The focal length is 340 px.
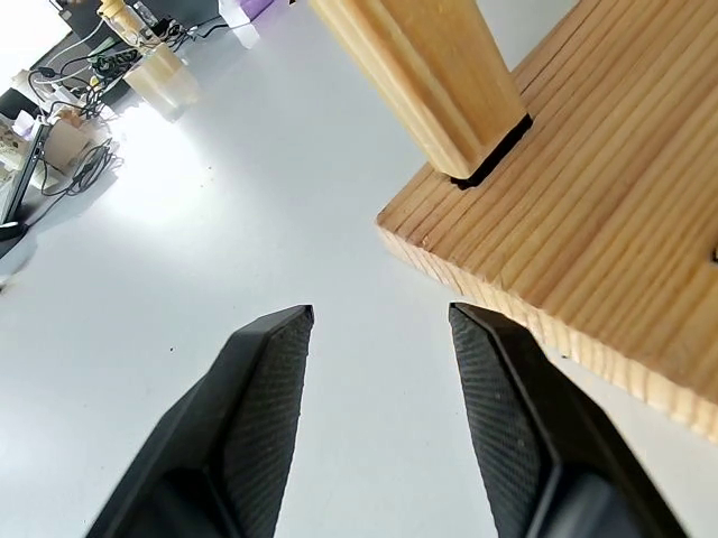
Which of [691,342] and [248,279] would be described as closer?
[691,342]

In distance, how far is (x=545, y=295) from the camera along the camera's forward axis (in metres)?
0.119

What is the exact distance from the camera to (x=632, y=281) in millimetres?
109

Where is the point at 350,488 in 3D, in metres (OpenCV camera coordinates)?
(-0.007, 0.072, 0.124)

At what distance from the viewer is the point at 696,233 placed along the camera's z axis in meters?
0.107

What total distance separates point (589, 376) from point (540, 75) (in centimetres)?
15.4

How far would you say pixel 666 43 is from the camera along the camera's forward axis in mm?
150

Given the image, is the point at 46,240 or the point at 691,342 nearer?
the point at 691,342

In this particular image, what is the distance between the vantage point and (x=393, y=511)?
114 millimetres

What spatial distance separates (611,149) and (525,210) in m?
0.040

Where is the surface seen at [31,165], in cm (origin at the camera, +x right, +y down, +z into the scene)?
(-62.6, -23.4, 62.4)

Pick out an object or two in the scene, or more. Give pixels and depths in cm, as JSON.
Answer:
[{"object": "seat board", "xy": [606, 214], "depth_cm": 12.3}]

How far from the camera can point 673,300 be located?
3.97 inches

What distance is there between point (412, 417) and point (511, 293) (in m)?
0.059

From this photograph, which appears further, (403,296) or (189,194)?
(189,194)

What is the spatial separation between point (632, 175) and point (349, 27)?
0.115 metres

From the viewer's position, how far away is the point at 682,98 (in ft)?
0.432

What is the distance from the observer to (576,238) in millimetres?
125
